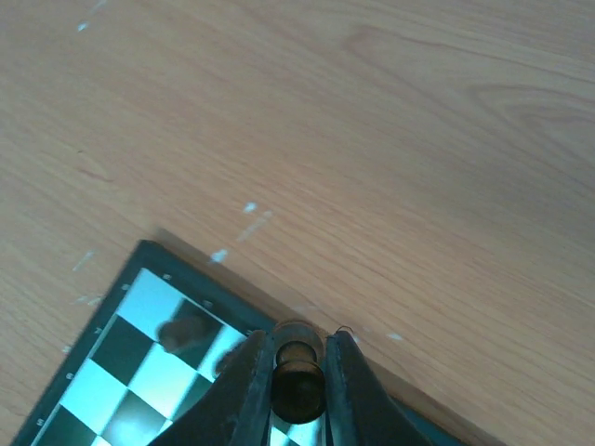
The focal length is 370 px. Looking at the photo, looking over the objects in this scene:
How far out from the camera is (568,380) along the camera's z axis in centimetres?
20.2

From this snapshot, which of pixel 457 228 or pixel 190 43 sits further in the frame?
pixel 190 43

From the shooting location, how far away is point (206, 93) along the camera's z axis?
0.856 ft

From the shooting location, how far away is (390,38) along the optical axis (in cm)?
25.0

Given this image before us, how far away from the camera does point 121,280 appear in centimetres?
22.9

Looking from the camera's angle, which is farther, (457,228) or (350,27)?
(350,27)

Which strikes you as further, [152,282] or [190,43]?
[190,43]

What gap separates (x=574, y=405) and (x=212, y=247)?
22.9cm

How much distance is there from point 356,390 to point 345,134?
0.203 metres

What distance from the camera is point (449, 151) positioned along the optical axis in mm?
232

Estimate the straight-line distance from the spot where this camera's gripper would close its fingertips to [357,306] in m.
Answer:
0.134

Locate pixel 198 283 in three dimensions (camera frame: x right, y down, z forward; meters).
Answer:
(-0.061, 0.037, 0.221)

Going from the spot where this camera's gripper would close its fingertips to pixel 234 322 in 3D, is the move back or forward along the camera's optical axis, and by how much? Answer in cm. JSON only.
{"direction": "forward", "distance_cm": 11.9}

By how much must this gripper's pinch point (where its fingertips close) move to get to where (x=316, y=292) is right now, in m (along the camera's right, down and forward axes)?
(0.011, 0.010, 0.132)

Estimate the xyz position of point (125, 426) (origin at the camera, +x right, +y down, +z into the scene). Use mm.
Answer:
(-102, 121, 212)

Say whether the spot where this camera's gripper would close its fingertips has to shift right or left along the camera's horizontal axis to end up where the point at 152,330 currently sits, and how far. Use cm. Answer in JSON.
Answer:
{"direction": "left", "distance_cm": 8.9}

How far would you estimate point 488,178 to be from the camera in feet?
0.741

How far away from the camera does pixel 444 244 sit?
223mm

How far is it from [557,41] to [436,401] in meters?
0.241

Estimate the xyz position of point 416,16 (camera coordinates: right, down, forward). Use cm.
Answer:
(8.2, -14.3, 25.1)

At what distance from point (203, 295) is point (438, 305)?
142mm

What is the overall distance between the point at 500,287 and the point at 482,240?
30 mm

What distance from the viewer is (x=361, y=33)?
25.4 centimetres

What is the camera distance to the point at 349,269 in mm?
227

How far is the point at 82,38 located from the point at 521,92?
32.4cm
